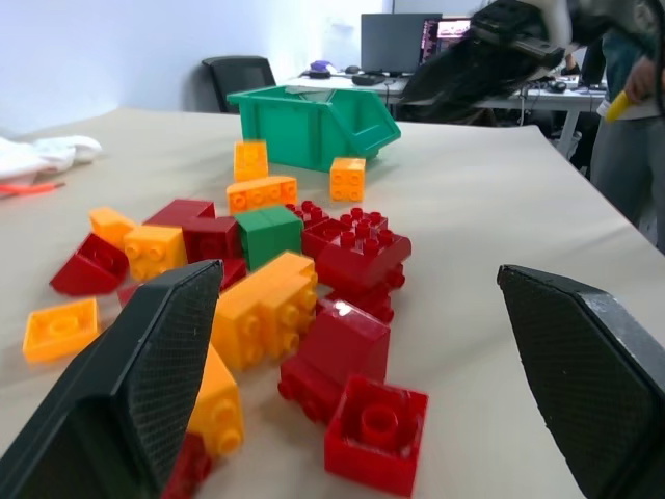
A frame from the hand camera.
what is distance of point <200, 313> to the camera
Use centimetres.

8.7cm

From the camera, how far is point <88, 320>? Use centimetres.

22.2cm

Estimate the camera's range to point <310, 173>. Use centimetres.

50.3cm

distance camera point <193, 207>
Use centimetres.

30.6cm

